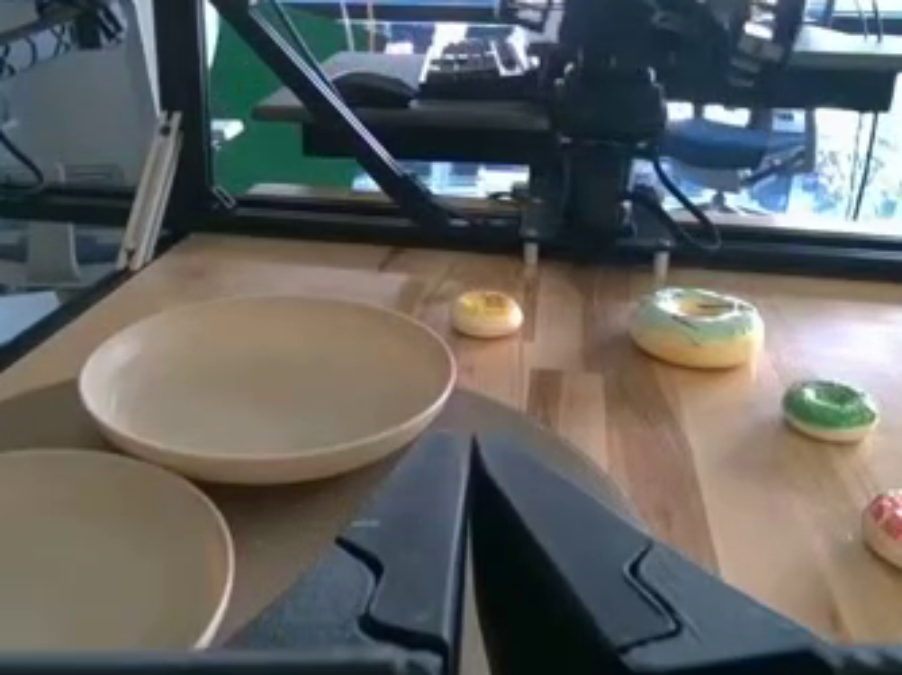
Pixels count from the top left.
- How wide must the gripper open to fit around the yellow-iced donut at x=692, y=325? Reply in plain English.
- 8.3 cm, roughly.
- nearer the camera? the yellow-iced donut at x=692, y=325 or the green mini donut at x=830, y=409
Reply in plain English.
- Closer: the green mini donut
